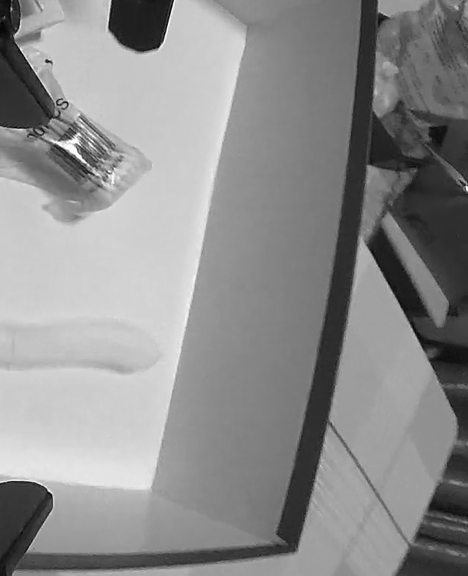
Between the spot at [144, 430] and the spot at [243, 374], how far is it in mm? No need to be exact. 72
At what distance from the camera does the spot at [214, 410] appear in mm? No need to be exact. 302
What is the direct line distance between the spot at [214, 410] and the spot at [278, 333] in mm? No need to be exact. 57
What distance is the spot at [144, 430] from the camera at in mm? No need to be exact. 317
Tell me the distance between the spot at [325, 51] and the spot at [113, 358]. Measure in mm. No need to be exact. 223
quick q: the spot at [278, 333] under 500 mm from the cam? yes
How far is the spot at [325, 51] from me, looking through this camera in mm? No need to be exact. 319
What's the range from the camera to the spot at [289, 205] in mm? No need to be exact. 305
